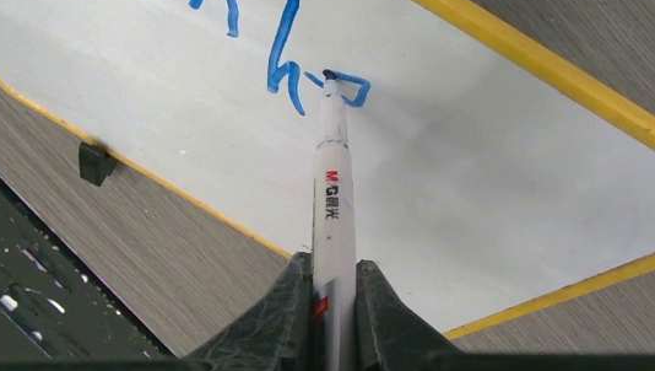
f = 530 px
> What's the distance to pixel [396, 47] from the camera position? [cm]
around 14.8 centimeters
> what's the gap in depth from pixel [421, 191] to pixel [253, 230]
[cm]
around 10.4 centimeters
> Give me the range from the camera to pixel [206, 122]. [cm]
around 23.1 centimeters
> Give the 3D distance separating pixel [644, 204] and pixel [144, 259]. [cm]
around 29.1 centimeters
